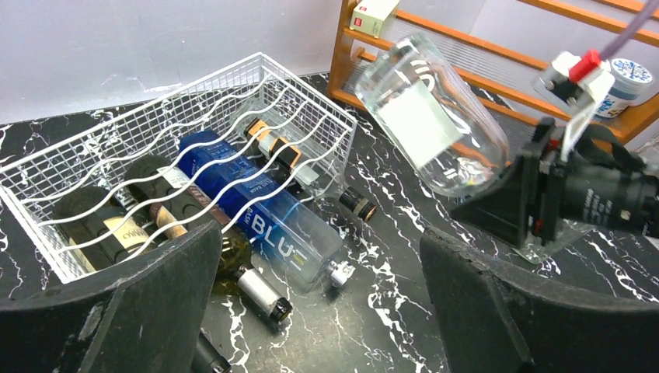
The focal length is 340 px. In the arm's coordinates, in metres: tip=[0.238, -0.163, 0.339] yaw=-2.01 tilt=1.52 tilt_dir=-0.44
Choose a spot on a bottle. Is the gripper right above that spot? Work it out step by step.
Bottle: at (236, 271)
Where the gripper would land: (280, 363)
Gap right in the image: about -0.064 m
Gap up in the image: about 0.091 m
Image right, in the arm's axes = (cos(yaw), sin(yaw)) = (cos(-2.01), sin(-2.01)) = (-0.425, -0.905)
Image up, in the arm's axes = (-sin(yaw), cos(yaw)) = (0.905, -0.425)
Move = gap right * image right + gap up * image up = -0.064 * (-0.425, -0.905) + 0.091 * (0.905, -0.425) = (0.110, 0.019) m
Target = tip + move = (0.238, -0.163) + (0.110, 0.019) = (0.348, -0.144) m
Length of the move = sqrt(0.110^2 + 0.019^2) = 0.112 m
Lined up (within 0.02 m)? 0.112 >= 0.02, so no
